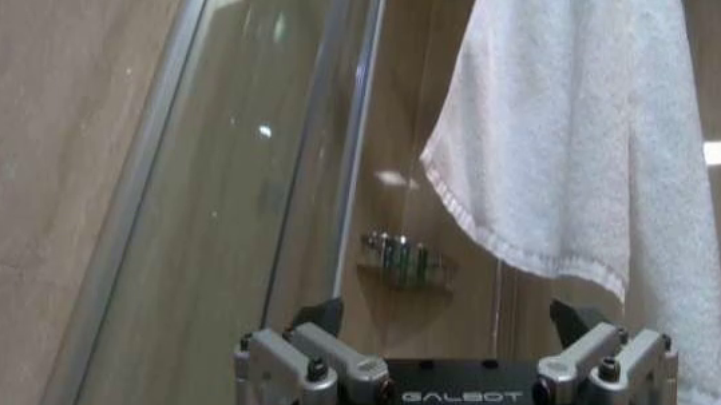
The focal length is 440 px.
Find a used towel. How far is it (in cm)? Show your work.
Pixel: (586, 167)
Endpoints: (426, 176), (699, 136)
Size in the image = sqrt((699 - 426)^2 + (176 - 136)^2) = 276 px
Actual size: about 27.1 cm
Distance from the camera = focal length * actual size / size in the image = 440 * 27.1 / 276 = 43.2 cm
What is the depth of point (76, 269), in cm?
69.4
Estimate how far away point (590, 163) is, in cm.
41.1
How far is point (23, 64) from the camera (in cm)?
65.2
